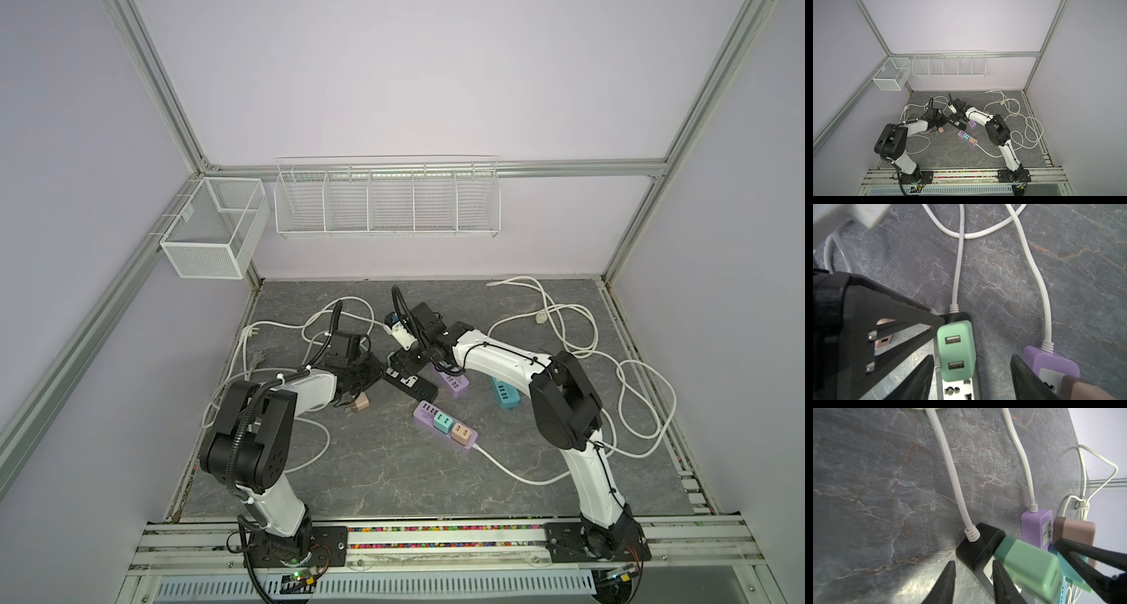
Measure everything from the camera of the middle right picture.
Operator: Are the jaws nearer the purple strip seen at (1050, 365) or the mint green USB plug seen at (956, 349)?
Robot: the mint green USB plug
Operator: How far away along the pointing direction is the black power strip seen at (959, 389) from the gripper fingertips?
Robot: 0.007 m
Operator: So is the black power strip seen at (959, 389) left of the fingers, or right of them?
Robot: left
